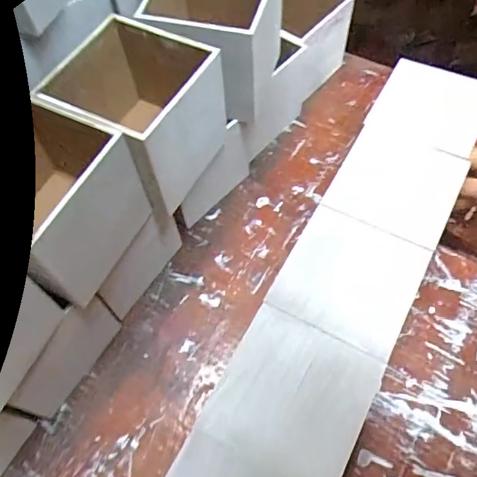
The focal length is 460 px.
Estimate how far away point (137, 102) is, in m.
0.369
